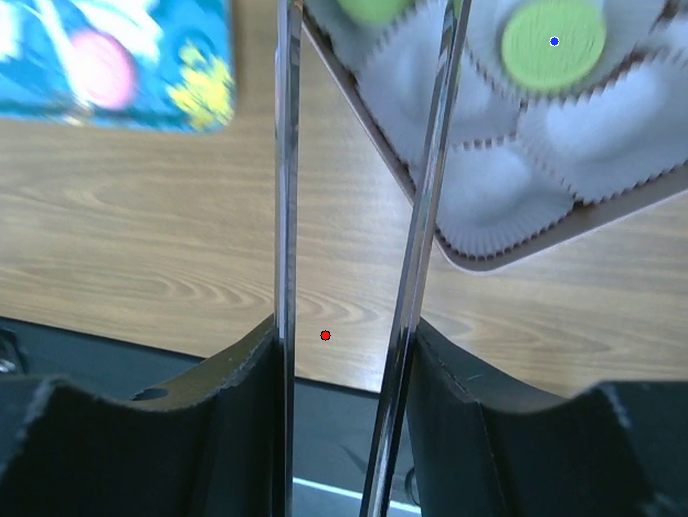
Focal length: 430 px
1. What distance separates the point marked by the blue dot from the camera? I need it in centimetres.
Around 19.5 cm
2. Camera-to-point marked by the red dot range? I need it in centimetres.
Around 35.0 cm
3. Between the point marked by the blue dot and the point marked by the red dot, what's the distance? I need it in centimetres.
Around 25.0 cm
